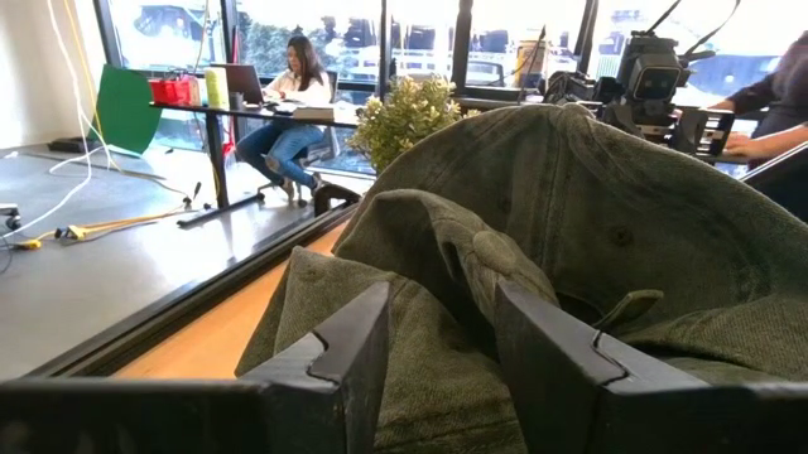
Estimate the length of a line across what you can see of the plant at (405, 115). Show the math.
Physical span ≈ 15.7 cm
Endpoints: (355, 146), (451, 87)
Span in the image = √((451 − 355)² + (146 − 87)²) = 113 px
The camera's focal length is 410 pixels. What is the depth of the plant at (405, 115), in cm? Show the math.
Distance from the camera = focal length × physical span / span in the image = 410 × 15.7 / 113 = 57.0 cm
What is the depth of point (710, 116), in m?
0.488
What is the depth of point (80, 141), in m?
3.774
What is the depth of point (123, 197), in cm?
293.9
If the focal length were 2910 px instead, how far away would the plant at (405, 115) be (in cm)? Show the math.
Distance from the camera = focal length × physical span / span in the image = 2910 × 15.7 / 113 = 404.3 cm
